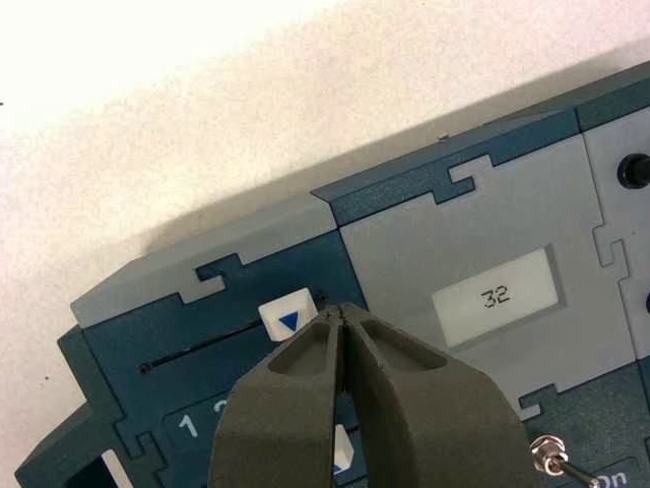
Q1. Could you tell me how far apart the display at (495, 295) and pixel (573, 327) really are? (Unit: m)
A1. Around 0.037 metres.

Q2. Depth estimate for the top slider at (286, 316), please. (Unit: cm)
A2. Around 15.3 centimetres.

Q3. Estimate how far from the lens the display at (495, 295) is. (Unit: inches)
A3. Around 6.9 inches.

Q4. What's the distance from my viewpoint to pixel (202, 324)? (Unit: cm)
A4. Around 15.9 centimetres.

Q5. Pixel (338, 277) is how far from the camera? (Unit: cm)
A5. Around 16.3 centimetres.

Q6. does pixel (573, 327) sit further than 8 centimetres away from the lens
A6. Yes.

